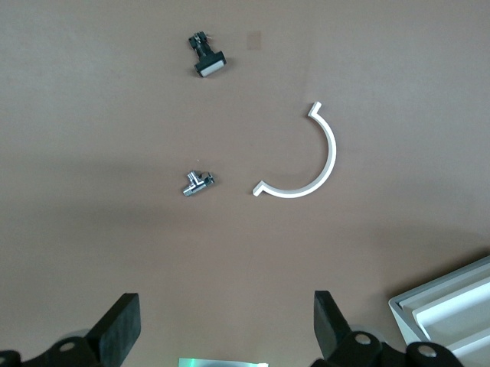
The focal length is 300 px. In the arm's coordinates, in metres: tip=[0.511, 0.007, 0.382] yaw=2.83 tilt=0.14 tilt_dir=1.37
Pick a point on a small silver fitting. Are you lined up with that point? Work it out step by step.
Small silver fitting: pixel (200, 180)
Going straight down, the gripper lands at: (237, 172)
Gap right in the picture ≈ -0.067 m
Gap up in the picture ≈ -0.009 m
Picture right, in the arm's axes = (cos(yaw), sin(yaw)) = (cos(2.83), sin(2.83)) = (-0.952, 0.307)
Picture up, in the arm's axes = (-sin(yaw), cos(yaw)) = (-0.307, -0.952)
Move = gap right · picture right + gap up · picture up = -0.067 · (-0.952, 0.307) + (-0.009) · (-0.307, -0.952) = (0.067, -0.012) m
Target = tip + move = (0.511, 0.007) + (0.067, -0.012) = (0.578, -0.005) m
Length of the move = √(0.067² + (-0.012)²) = 0.068 m
Lined up (within 0.02 m)? 0.068 ≥ 0.02, so no
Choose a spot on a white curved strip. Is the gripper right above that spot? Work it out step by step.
White curved strip: pixel (288, 194)
Going straight down, the gripper lands at: (237, 172)
Gap right in the picture ≈ 0.090 m
Gap up in the picture ≈ -0.039 m
Picture right, in the arm's axes = (cos(yaw), sin(yaw)) = (cos(2.83), sin(2.83)) = (-0.952, 0.307)
Picture up, in the arm's axes = (-sin(yaw), cos(yaw)) = (-0.307, -0.952)
Move = gap right · picture right + gap up · picture up = 0.090 · (-0.952, 0.307) + (-0.039) · (-0.307, -0.952) = (-0.074, 0.065) m
Target = tip + move = (0.511, 0.007) + (-0.074, 0.065) = (0.437, 0.072) m
Length of the move = √((-0.074)² + 0.065²) = 0.098 m
Lined up (within 0.02 m)? 0.098 ≥ 0.02, so no
